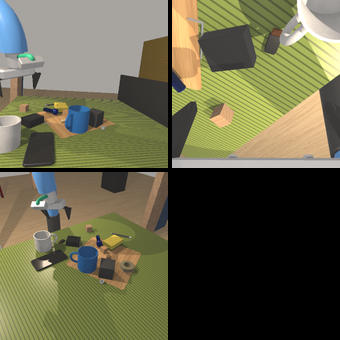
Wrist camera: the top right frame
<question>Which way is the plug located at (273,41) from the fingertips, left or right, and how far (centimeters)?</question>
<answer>right by 2.5</answer>
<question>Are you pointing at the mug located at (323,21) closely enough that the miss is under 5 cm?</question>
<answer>No.</answer>
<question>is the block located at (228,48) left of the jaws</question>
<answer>Yes.</answer>
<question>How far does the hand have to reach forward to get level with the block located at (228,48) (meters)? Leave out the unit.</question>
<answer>0.118</answer>
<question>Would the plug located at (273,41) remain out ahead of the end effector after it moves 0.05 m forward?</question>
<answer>Yes.</answer>
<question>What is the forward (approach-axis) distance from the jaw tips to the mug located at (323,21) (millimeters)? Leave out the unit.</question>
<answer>88</answer>
